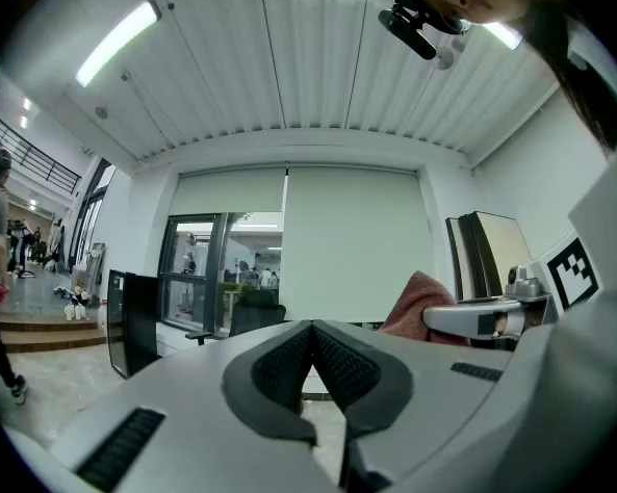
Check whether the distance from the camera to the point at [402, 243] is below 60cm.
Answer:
no
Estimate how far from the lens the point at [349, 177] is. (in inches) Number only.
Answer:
72.6
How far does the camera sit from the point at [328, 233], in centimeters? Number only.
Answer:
167.9
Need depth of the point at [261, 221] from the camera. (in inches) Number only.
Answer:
71.7
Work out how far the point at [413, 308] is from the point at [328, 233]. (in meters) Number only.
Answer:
1.536
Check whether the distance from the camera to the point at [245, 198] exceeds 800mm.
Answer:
yes
